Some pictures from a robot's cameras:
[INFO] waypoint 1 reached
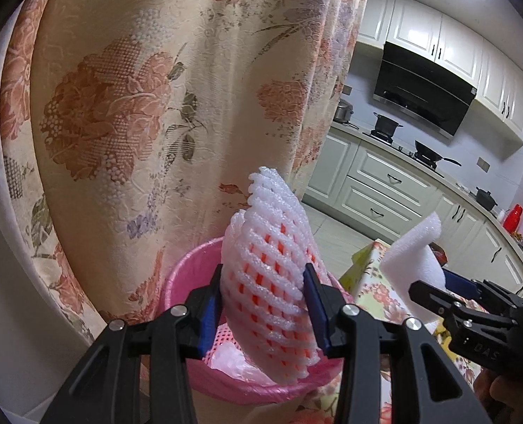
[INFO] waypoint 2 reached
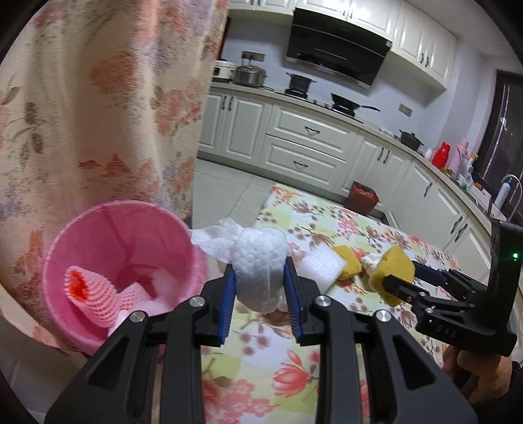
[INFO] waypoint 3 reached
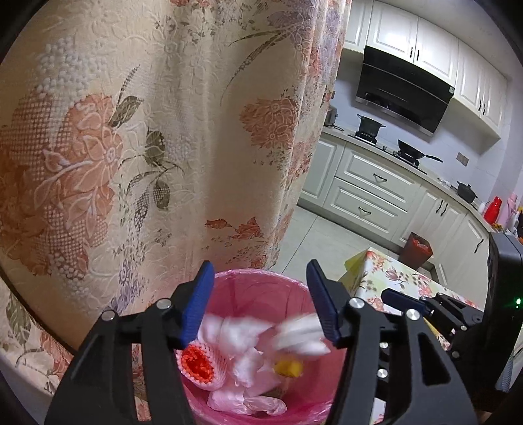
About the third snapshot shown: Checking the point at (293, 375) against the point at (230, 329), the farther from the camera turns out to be the point at (230, 329).
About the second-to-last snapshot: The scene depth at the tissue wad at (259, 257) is 0.113 metres.
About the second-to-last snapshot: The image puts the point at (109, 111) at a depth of 0.205 metres.
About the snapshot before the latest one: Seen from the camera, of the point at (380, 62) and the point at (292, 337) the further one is the point at (380, 62).
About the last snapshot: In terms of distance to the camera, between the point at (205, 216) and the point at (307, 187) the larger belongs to the point at (307, 187).
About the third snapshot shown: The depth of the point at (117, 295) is 0.104 metres.
